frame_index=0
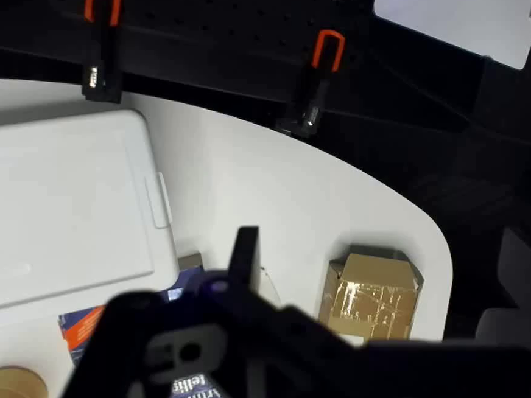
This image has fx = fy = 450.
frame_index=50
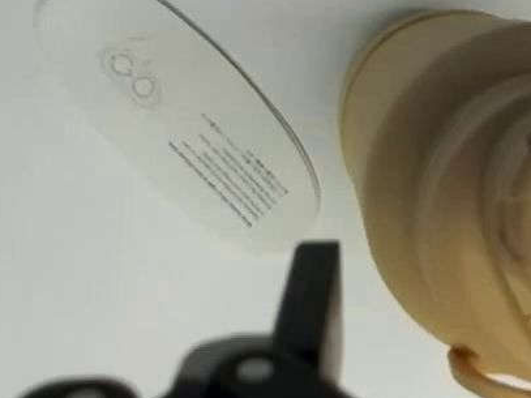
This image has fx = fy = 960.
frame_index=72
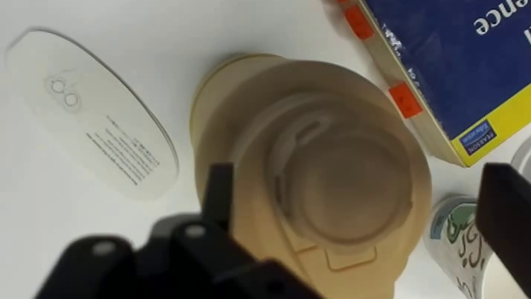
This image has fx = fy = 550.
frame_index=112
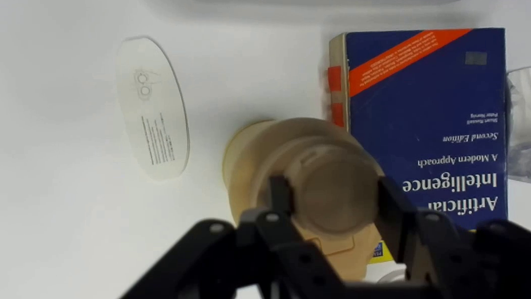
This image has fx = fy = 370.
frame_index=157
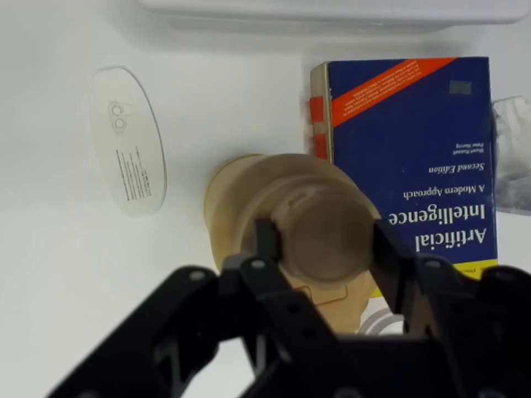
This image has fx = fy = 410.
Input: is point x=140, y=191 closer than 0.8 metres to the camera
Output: Yes.
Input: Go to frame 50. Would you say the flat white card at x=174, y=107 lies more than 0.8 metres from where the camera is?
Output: No.
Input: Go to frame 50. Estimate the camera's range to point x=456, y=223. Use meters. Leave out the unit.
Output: 0.196
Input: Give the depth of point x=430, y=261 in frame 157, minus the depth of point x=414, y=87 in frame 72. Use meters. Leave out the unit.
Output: -0.250
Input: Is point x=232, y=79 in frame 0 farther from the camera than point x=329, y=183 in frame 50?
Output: Yes.
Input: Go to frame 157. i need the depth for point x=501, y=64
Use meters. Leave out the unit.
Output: 0.487
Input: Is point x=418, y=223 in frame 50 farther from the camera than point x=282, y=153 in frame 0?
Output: No.
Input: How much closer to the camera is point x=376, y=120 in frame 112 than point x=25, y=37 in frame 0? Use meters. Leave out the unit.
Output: 0.096
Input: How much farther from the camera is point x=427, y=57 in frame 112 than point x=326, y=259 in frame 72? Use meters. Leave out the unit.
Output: 0.217
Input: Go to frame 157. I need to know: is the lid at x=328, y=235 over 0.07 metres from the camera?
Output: Yes.
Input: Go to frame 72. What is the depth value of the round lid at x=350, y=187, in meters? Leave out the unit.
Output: 0.159
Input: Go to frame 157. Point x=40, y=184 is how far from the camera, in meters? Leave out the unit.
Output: 0.394
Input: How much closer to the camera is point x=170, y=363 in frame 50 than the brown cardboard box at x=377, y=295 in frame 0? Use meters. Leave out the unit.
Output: 0.184
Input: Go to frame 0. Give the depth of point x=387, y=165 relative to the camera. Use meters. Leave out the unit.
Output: 1.586
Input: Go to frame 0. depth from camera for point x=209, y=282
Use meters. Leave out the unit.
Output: 0.117
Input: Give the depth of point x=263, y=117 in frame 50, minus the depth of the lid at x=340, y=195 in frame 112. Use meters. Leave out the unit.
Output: 0.274
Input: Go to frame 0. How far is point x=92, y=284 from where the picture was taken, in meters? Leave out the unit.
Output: 0.499
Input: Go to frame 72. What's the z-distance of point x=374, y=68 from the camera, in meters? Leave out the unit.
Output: 0.417
